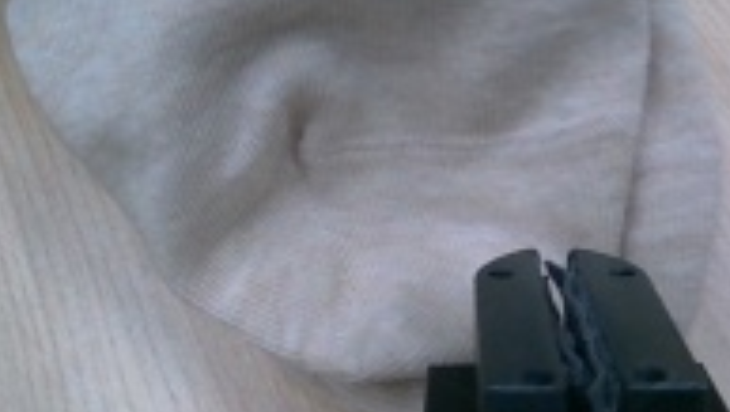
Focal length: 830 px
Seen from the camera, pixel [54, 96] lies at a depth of 9.8 cm.
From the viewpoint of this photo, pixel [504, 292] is 8.2 cm away.
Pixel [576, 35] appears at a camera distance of 9.6 cm.
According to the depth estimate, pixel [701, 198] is 9.9 cm from the camera.
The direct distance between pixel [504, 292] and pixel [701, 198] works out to 3.4 cm.
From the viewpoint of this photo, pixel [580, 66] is 9.7 cm away.
